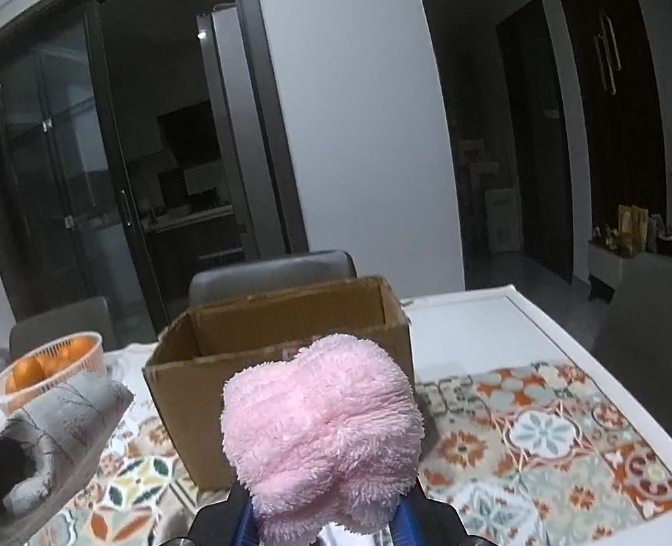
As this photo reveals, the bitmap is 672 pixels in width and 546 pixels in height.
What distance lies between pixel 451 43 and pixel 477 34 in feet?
0.833

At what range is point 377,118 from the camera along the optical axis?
1.460 meters

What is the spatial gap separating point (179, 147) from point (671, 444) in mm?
3908

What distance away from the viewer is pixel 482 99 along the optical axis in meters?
3.371

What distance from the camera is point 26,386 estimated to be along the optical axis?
1.921ft

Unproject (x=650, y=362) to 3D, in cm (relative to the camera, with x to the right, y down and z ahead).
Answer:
(42.1, 9.3, 43.4)

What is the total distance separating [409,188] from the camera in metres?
1.525

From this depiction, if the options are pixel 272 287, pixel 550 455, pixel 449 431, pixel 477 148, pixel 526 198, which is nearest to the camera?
pixel 550 455

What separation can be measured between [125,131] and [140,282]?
2.441 metres

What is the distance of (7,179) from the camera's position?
5.243ft

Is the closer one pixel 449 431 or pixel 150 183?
pixel 449 431

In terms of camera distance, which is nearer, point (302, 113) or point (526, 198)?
point (302, 113)

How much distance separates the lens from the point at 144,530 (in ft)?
1.047

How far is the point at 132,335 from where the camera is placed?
184.0 centimetres

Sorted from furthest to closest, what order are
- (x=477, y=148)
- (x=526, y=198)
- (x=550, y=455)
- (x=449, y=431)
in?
(x=477, y=148)
(x=526, y=198)
(x=449, y=431)
(x=550, y=455)

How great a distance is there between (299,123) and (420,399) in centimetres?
124.1

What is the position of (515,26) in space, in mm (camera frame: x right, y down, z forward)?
(1375, -2011, 2657)

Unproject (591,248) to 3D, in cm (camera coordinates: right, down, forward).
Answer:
(154.6, -22.4, 221.8)

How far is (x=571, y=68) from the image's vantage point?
2086 mm

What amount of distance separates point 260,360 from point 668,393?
1.578 feet

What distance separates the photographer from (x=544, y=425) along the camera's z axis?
38.2 centimetres

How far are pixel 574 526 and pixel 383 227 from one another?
53.75 inches

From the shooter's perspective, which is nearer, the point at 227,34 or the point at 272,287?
the point at 272,287
